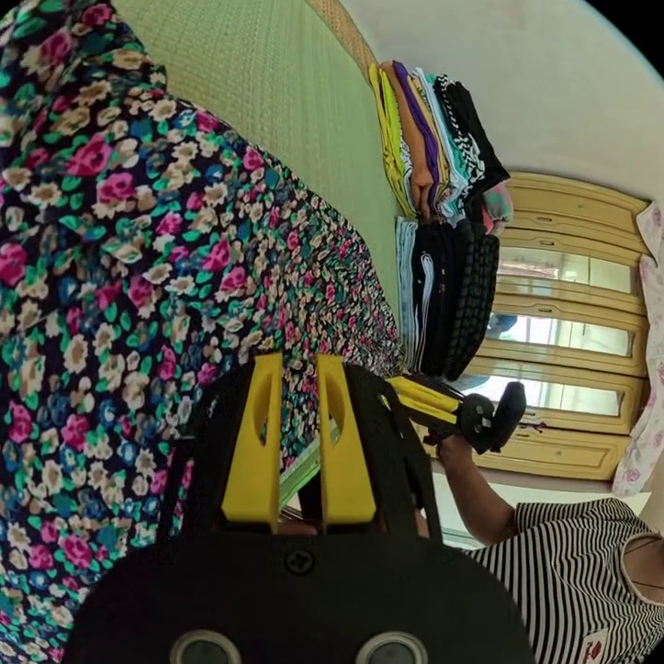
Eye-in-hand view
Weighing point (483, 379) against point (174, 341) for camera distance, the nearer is point (174, 341).
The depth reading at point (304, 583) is 3.6 centimetres.
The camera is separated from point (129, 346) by 8.4 centimetres.
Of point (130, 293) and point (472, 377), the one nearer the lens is point (130, 293).
